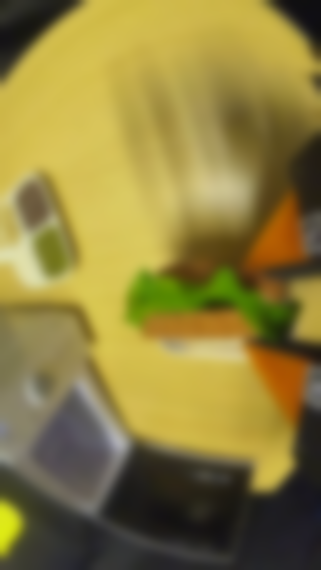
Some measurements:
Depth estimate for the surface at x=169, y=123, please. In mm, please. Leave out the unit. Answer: 174
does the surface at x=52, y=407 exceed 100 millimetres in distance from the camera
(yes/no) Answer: yes
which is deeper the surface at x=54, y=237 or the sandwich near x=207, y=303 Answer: surface at x=54, y=237
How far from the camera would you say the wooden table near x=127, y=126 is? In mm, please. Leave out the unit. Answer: 185
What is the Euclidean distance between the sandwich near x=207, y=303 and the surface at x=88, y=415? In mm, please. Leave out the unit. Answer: 384
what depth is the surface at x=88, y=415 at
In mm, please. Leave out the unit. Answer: 369
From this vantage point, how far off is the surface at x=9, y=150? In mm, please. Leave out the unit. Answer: 228
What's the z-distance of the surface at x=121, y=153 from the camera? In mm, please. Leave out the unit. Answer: 202
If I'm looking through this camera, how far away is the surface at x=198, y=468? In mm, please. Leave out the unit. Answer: 403
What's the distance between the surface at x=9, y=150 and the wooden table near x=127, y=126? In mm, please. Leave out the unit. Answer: 223
